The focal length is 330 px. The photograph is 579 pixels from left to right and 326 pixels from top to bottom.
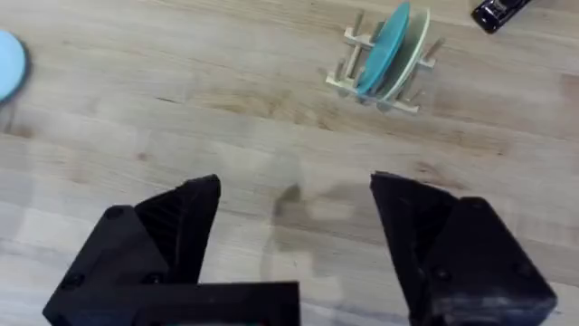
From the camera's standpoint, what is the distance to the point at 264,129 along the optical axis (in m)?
0.45

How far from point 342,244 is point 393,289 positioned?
0.08 meters

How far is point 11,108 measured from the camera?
46.9 cm

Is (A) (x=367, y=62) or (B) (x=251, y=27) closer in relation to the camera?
(A) (x=367, y=62)

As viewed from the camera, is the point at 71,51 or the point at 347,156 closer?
the point at 347,156

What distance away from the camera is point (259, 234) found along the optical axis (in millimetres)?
431

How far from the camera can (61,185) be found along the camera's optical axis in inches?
17.75

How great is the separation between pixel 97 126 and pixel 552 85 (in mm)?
624

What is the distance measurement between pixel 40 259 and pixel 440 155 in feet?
1.79

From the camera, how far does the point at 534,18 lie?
459mm

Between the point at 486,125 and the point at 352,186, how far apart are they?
19.7 centimetres

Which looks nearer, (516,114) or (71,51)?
(516,114)

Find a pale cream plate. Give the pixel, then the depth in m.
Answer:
[413,50], 0.341 m

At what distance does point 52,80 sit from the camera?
0.47m

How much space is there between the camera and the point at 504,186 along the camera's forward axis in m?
0.43

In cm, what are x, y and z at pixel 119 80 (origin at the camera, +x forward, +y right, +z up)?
(46.8, -24.6, 11.1)

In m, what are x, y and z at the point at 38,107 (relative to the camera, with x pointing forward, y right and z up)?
(0.468, -0.361, 0.072)

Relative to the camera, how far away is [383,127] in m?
0.45

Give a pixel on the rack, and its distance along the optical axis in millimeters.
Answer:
(348, 81), 444 millimeters

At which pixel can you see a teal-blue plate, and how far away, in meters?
(384,44), 0.370 meters
